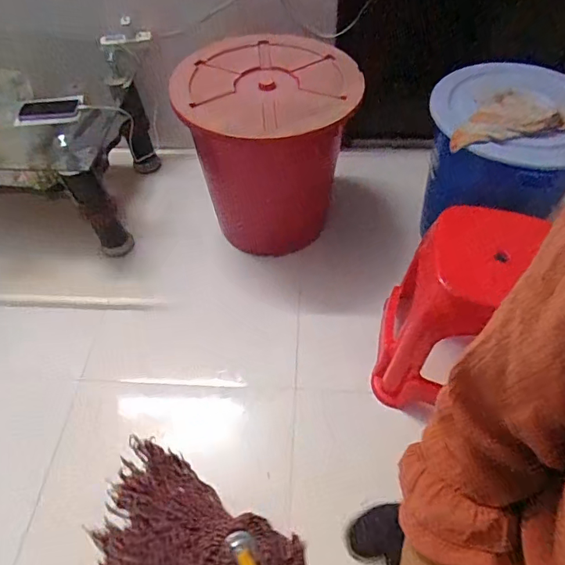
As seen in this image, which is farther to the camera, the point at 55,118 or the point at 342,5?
the point at 342,5

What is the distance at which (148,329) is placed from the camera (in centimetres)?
143.3

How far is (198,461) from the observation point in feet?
4.212

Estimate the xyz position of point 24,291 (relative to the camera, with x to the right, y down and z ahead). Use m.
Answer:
(-0.822, 0.029, 1.471)

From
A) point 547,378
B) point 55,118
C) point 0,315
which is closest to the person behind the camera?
point 547,378

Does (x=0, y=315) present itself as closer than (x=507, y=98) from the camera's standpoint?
No

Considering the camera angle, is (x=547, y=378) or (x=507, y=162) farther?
(x=507, y=162)

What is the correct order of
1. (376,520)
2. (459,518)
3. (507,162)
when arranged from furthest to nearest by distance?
(507,162) > (376,520) > (459,518)

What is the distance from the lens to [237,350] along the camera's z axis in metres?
1.446

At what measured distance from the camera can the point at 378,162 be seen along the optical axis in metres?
1.908

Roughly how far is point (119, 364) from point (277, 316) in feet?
1.676

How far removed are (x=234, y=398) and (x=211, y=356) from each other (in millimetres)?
149

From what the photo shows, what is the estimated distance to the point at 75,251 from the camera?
57.93 inches

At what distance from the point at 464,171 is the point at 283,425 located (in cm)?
86.6

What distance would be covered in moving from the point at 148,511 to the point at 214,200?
2.635ft

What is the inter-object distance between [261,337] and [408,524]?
1.092m

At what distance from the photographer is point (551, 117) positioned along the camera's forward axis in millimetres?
1128

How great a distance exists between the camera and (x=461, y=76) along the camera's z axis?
1.326 metres

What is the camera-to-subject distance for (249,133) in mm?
1205

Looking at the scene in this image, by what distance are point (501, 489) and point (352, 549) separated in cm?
78.6

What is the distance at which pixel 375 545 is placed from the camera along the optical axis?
3.321ft

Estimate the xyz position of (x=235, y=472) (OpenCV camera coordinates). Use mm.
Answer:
(-130, 525, 1292)

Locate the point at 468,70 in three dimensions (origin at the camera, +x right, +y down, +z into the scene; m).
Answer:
(0.553, -0.630, 1.339)
